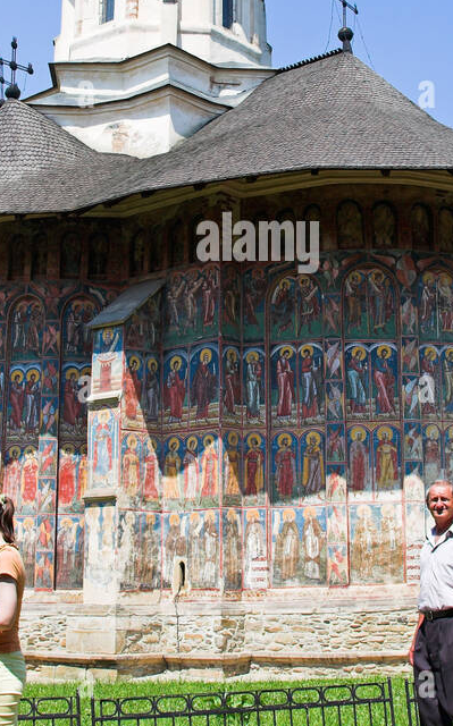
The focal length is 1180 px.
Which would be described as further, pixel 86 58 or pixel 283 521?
pixel 86 58

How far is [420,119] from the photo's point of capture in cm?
1651

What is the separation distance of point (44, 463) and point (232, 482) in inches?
117

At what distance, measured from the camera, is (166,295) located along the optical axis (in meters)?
16.3

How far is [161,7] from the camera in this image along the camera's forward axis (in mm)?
21591

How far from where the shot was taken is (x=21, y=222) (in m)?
17.3

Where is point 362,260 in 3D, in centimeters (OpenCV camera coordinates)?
(178, -135, 1541)

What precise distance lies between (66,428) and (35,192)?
3456 mm

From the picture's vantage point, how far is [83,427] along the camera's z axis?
16888 millimetres

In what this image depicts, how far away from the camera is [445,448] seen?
14939 mm

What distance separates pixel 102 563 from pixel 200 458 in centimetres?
181

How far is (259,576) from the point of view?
15164mm

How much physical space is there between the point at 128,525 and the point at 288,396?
2646 millimetres

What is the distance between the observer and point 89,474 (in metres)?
15.7

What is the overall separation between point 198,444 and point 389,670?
369 centimetres

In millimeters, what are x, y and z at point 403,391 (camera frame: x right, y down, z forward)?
(2245, 361, 14999)

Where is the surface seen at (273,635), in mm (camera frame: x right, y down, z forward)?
(582, 3376, 14901)

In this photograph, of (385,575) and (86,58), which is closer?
(385,575)

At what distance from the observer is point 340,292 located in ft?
50.5

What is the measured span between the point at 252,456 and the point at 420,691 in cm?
892
